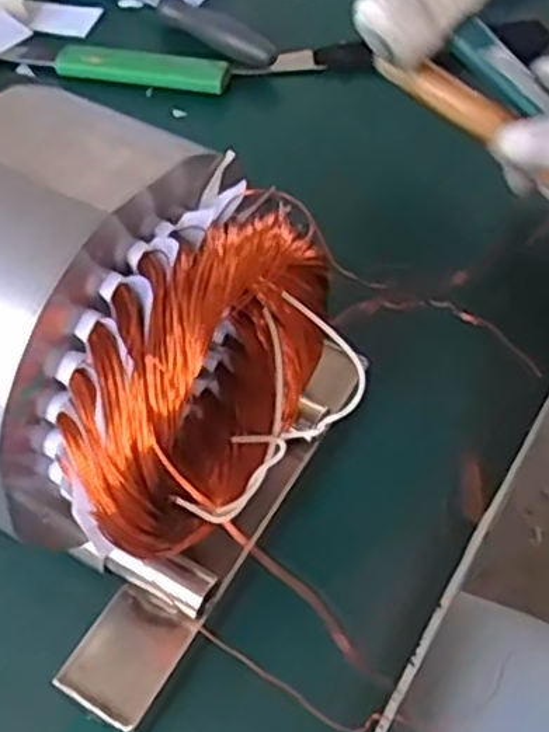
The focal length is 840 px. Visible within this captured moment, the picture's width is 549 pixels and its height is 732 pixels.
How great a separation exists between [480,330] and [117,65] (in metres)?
0.323

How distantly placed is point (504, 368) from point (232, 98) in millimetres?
296

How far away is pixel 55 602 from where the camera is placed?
36.4 centimetres

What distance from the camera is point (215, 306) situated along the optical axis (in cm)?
25.9

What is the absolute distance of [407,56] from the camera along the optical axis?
45.9 centimetres

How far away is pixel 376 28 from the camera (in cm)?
45.0

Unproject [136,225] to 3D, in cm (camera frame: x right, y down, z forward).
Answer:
(-4.4, -4.5, 27.3)

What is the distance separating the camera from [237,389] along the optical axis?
1.133ft

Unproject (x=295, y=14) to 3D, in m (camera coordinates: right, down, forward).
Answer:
(0.016, -0.253, 0.614)

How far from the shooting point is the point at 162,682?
1.064 ft

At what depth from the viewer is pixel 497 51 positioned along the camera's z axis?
17.76 inches

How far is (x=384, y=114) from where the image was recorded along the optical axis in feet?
1.846

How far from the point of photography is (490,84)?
1.489ft

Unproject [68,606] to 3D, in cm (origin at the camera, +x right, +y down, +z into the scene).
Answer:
(-8.8, 10.4, 36.3)
